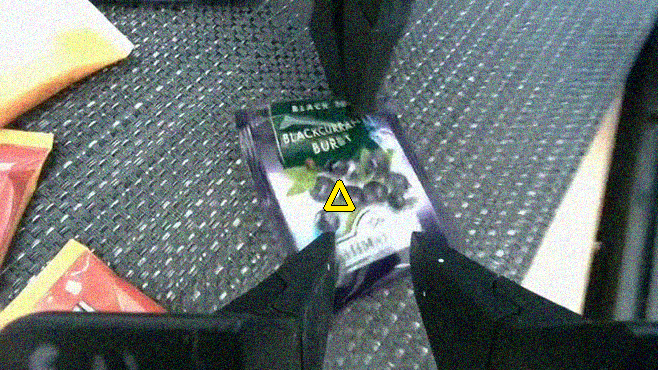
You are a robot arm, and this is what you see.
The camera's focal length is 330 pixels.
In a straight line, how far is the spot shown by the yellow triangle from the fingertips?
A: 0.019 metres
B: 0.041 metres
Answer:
A: 0.019 metres
